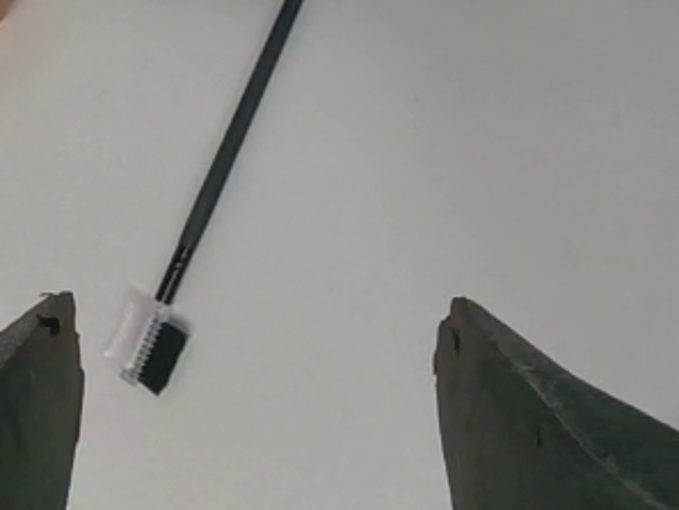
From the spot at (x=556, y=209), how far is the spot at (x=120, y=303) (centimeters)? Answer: Roughly 14.2 centimeters.
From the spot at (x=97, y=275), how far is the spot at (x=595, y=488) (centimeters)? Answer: Roughly 25.8 centimeters.
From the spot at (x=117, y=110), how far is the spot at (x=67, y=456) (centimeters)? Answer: Roughly 19.6 centimeters.
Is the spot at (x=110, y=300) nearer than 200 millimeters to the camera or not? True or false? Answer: false
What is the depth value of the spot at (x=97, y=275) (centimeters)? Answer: Looks like 32.1 centimeters.
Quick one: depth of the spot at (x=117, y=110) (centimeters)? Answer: 31.4 centimeters, roughly.
